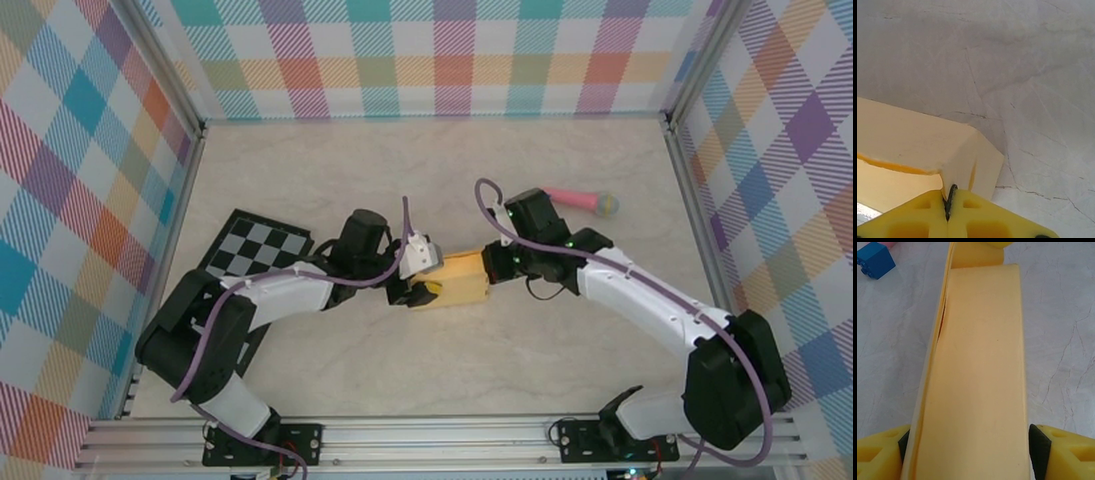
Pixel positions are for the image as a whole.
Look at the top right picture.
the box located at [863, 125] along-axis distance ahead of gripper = 2.8 centimeters.
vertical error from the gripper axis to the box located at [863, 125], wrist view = 1.5 centimeters up.
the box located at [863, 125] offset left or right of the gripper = 3.4 centimeters left.
